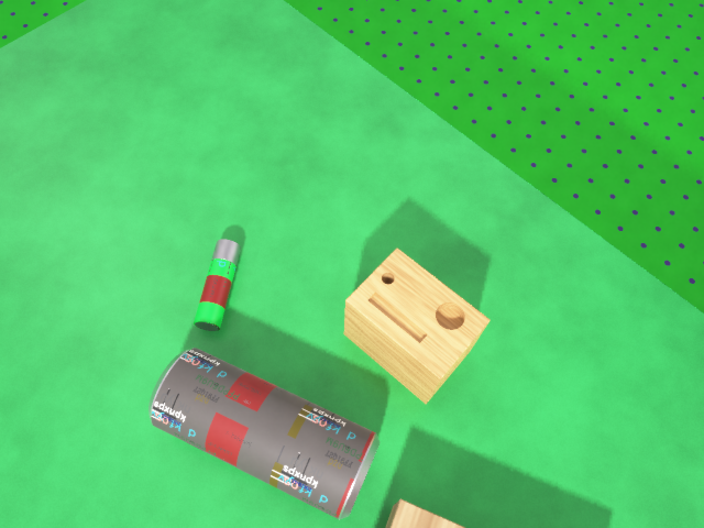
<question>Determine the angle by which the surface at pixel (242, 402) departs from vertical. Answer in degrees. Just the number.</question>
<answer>79</answer>
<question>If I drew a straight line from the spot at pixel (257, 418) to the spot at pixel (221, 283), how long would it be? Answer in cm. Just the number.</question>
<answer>11.4</answer>
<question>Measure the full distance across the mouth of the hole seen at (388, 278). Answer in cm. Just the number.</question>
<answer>0.8</answer>
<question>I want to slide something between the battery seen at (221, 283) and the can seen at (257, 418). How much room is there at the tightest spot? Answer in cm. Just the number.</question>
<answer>2.3</answer>
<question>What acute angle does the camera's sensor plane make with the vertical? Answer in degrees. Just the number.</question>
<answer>63</answer>
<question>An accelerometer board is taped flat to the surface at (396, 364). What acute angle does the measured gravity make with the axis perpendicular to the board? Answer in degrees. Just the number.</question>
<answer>90</answer>
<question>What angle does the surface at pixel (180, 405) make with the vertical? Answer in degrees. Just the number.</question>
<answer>65</answer>
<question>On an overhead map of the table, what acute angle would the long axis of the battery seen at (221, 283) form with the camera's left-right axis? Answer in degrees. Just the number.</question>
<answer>82</answer>
